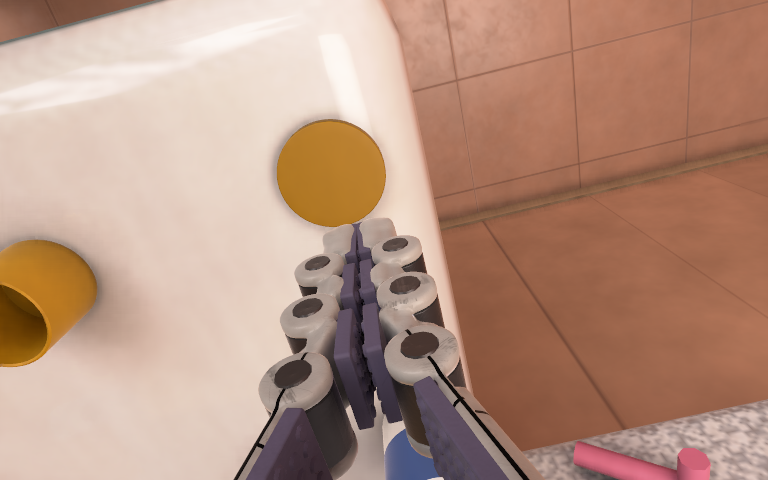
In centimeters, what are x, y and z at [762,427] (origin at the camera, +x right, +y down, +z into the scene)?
(38.9, 19.3, 46.8)

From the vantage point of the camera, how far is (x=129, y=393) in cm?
37.6

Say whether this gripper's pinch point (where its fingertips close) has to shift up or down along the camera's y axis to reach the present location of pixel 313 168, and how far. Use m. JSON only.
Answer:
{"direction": "up", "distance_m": 0.057}

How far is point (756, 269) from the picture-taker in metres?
0.822

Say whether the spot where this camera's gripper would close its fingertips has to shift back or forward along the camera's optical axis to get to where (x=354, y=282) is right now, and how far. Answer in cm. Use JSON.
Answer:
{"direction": "back", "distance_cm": 2.7}

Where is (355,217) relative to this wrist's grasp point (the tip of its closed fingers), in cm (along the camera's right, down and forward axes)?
(-1.4, -2.6, 16.4)

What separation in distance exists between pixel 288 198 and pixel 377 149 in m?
0.068

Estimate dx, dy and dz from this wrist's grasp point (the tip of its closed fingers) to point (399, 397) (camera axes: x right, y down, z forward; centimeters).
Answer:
(0.9, 2.1, -5.9)

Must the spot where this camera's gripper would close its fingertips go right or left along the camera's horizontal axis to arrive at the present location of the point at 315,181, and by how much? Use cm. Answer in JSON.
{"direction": "left", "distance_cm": 3.9}

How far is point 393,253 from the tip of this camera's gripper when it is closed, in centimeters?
2.3

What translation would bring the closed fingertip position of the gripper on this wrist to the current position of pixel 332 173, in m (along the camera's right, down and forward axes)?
(-0.028, -0.054, 0.151)

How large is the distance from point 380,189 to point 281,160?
6.7 cm

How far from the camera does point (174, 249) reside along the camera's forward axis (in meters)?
0.327

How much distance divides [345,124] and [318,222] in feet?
0.227

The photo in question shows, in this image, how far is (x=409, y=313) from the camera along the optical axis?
105mm

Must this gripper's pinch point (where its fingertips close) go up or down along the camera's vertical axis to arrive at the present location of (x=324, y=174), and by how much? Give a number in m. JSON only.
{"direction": "up", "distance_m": 0.054}

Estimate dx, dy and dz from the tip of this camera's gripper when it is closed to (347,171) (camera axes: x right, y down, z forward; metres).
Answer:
(-0.018, -0.056, 0.151)

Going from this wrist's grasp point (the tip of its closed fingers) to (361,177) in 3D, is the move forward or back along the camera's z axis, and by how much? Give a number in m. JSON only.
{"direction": "forward", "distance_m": 0.153}

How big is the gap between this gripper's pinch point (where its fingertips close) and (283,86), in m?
0.183

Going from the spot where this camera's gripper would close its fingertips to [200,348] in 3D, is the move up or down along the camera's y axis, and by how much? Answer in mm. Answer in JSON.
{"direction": "down", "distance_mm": 76}
